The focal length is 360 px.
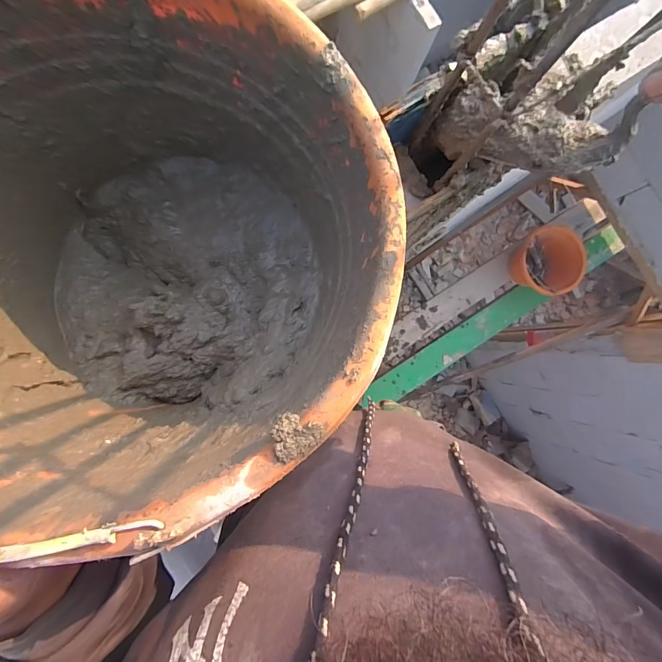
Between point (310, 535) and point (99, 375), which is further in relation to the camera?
point (99, 375)

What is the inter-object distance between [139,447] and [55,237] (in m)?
0.194

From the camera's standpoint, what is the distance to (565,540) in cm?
23.5

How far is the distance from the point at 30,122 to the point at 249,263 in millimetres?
157

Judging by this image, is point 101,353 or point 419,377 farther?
point 419,377

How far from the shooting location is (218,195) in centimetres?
29.0

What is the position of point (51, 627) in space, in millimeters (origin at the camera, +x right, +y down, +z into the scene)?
(-163, 173, 208)

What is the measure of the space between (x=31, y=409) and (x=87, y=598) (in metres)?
0.125

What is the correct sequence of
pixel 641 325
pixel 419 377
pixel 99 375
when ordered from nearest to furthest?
1. pixel 99 375
2. pixel 419 377
3. pixel 641 325

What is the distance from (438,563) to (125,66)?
1.129 ft

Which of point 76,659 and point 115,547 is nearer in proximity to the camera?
point 115,547

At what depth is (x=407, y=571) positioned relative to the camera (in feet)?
0.679

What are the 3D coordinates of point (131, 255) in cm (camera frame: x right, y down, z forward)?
(-17.6, -6.7, 31.5)

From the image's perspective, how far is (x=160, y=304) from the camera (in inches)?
10.76

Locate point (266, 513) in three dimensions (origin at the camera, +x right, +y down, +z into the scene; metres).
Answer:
(-0.053, 0.150, 0.294)

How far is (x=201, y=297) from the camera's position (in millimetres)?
284

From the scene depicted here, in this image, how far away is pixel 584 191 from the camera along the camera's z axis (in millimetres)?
1537

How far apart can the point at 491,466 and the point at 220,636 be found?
0.262 m

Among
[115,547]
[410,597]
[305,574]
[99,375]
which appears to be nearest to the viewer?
[115,547]

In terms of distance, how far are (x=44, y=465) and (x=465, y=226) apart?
2.396 m

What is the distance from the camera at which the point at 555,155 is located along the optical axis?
28.6 cm

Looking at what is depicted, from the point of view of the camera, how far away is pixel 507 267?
145.9cm

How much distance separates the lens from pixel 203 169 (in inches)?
11.46
